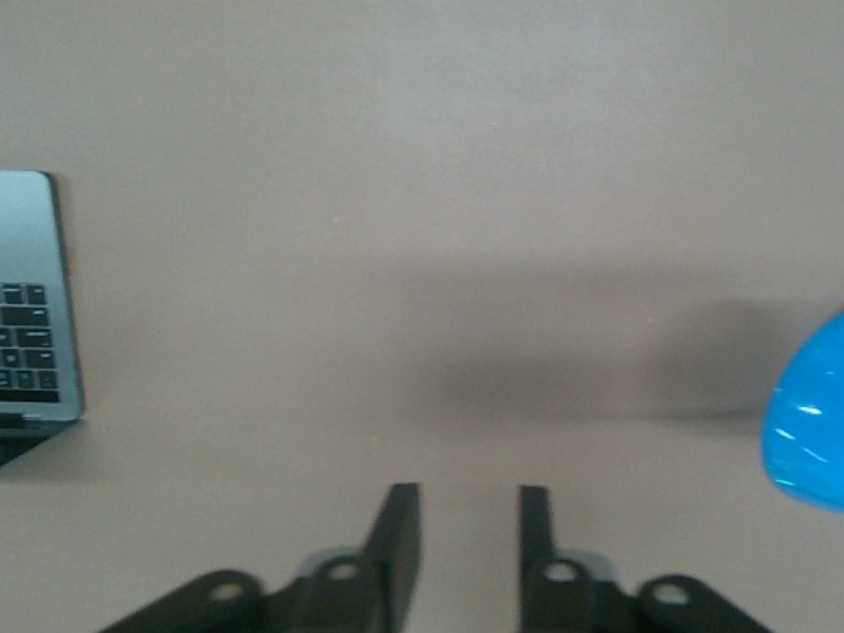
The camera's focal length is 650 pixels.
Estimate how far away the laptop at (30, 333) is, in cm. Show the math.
Real size ≈ 22.7 cm
Endpoints: (30, 171), (30, 447)
Size in the image = 447 − 171 = 276 px
Depth = focal length × real size / size in the image = 650 × 22.7 / 276 = 53.5 cm
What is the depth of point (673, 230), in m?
0.517
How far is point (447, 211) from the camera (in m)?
0.516
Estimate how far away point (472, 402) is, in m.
0.550
